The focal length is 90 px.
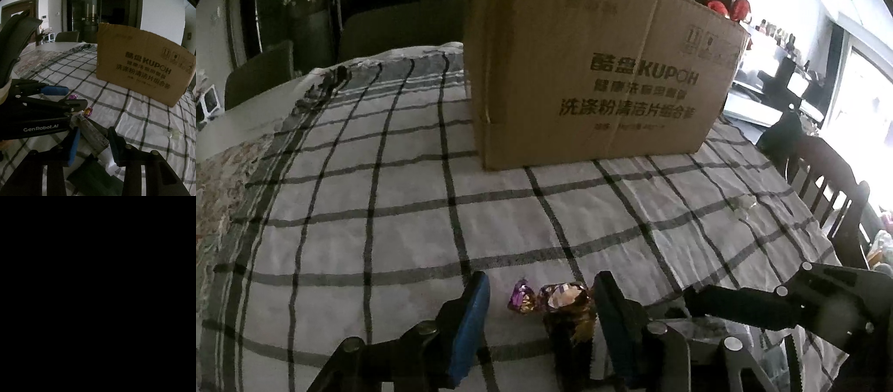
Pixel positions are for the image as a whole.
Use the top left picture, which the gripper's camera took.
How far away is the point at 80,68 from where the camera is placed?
0.30 meters

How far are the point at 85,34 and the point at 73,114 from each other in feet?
6.18

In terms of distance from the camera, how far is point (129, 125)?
6.08 inches

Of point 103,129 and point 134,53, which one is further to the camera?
point 134,53

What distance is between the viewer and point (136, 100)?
202 millimetres

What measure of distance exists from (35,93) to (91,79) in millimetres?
155

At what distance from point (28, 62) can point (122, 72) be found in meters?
0.51

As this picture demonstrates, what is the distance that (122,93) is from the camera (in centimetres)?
21.6

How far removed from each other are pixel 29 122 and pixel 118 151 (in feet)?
0.25

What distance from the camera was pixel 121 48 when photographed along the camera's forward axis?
0.17m

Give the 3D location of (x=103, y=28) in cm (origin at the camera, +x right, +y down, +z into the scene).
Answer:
(1.3, -14.4, 15.3)

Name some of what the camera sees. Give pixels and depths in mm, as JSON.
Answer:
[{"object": "green packet", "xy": [92, 173], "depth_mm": 86}, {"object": "grey packet", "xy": [92, 135], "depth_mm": 116}]

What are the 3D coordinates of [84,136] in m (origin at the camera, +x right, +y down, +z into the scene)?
(-0.021, 0.058, 0.133)

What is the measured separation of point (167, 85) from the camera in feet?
0.54

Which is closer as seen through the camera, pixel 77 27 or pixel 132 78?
pixel 132 78

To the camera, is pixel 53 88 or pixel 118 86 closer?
pixel 53 88

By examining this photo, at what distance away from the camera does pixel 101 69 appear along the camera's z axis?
226 mm
